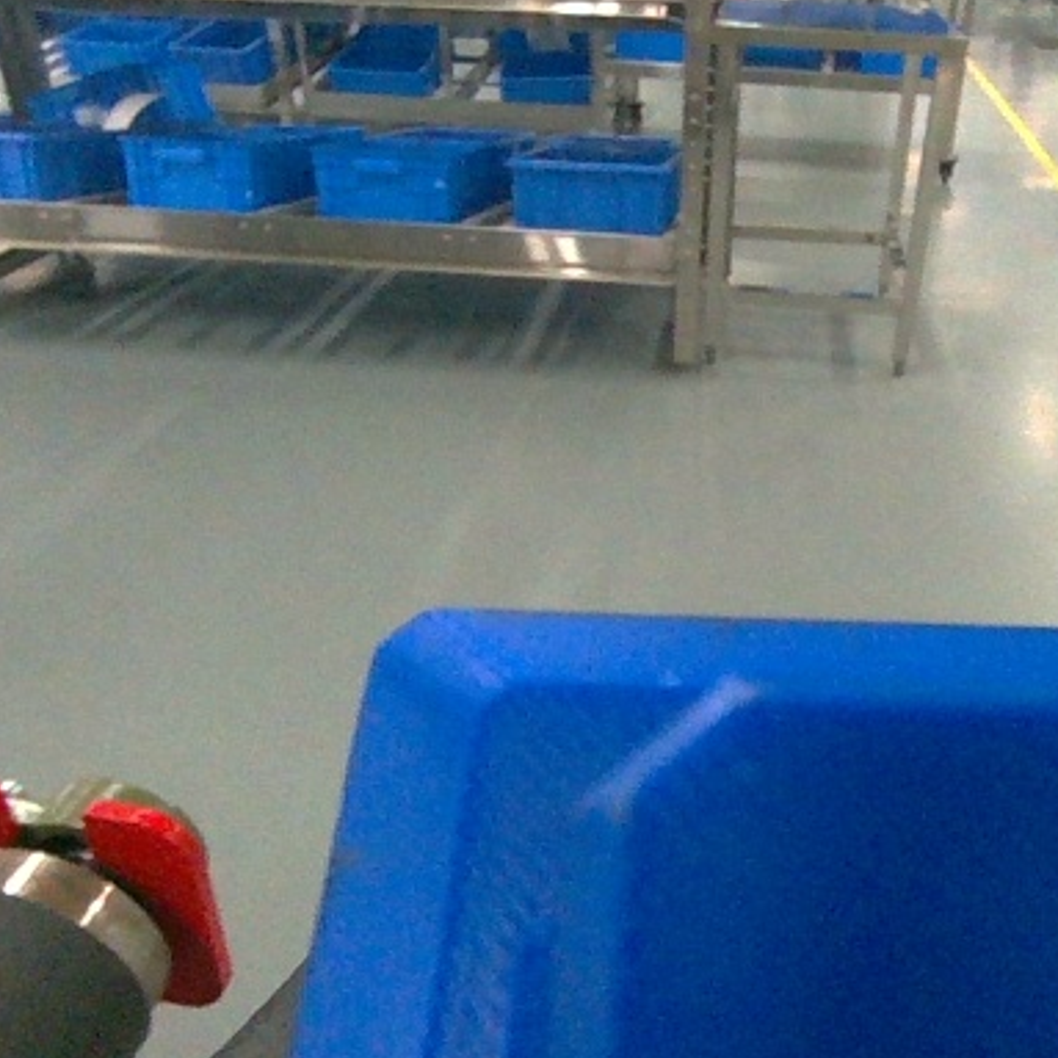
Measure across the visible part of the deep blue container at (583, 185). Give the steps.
Actual size ~ 35.8 cm
Endpoints: (515, 185), (678, 185)
Apparent size = 678 - 515 = 163 px
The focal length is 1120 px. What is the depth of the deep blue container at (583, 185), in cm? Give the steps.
Depth = focal length * actual size / apparent size = 1120 * 35.8 / 163 = 246.0 cm
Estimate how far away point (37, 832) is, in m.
0.38
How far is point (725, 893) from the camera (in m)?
0.06
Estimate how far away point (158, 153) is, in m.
2.53
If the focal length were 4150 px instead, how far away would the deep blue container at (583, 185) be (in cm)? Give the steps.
Depth = focal length * actual size / apparent size = 4150 * 35.8 / 163 = 911.5 cm
